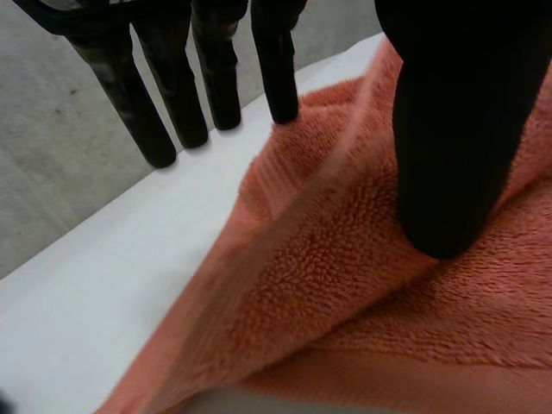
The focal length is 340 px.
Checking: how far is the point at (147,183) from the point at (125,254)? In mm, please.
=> approx. 252 millimeters
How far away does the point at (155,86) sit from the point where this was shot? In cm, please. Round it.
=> approx. 60 centimeters
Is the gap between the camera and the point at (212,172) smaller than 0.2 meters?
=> no
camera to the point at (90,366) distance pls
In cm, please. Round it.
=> approx. 18 centimeters
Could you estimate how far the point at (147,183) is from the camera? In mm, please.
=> approx. 533 millimeters
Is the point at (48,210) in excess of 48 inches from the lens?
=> no
